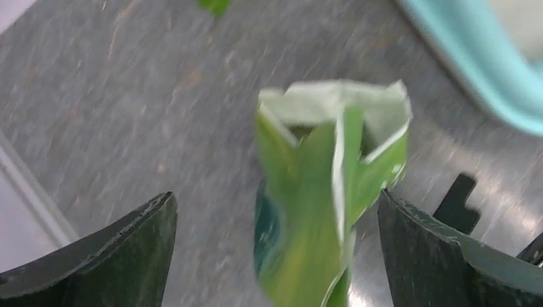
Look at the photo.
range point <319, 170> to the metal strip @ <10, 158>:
54 centimeters
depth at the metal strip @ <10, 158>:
60 centimeters
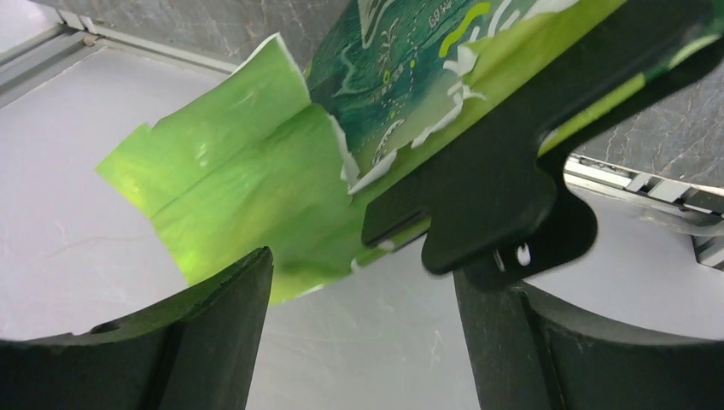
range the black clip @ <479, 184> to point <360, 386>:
21 centimeters
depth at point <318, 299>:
29 centimeters
